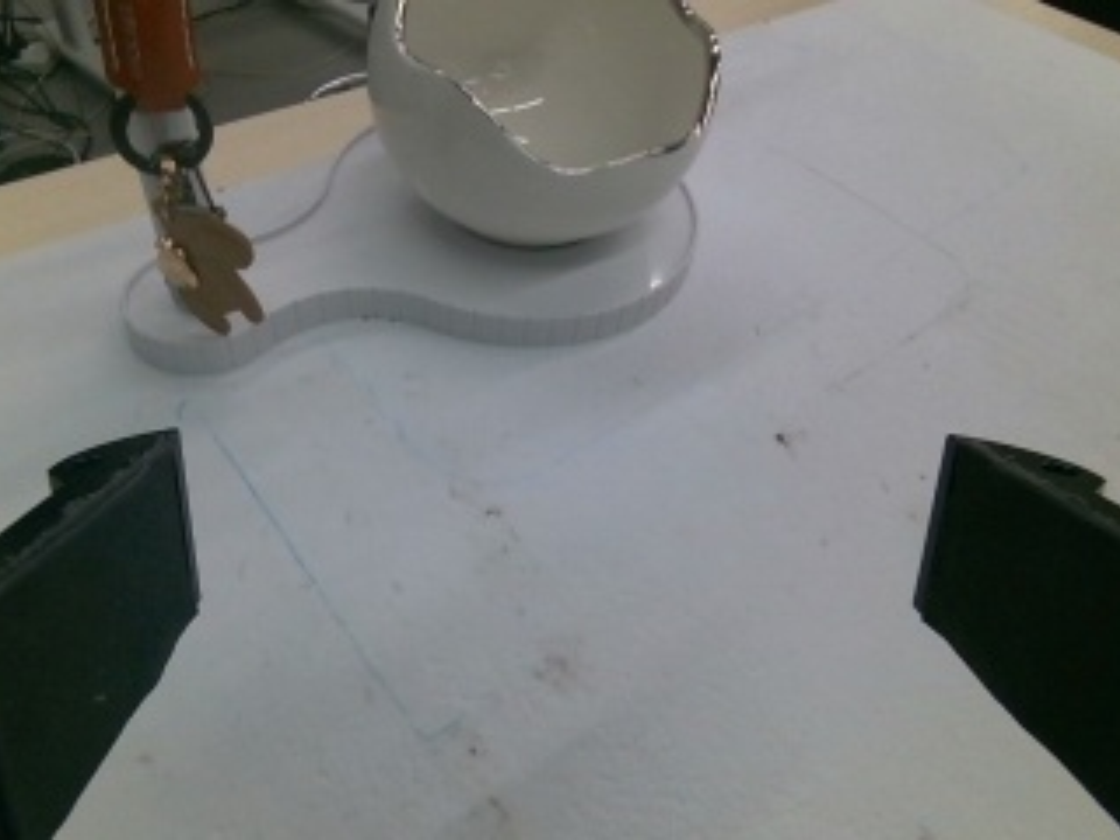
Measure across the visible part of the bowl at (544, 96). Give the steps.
True size ≈ 12.5 cm
Opposite edges: (376, 122), (708, 122)
Apparent size = 708 − 376 = 332 px
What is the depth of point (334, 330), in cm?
30.1
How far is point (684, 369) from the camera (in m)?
0.305
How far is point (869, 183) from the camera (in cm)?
40.6
